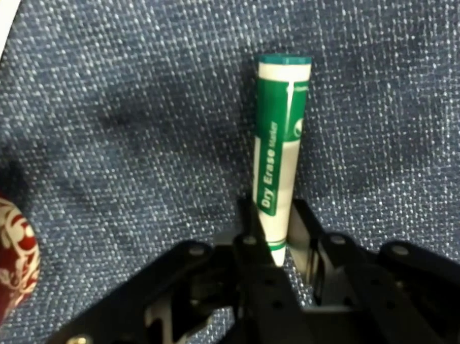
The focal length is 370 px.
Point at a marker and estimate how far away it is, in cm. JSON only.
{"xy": [284, 69], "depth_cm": 13.8}
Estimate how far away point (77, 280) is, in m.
0.19
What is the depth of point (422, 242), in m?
0.19
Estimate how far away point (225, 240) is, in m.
0.17
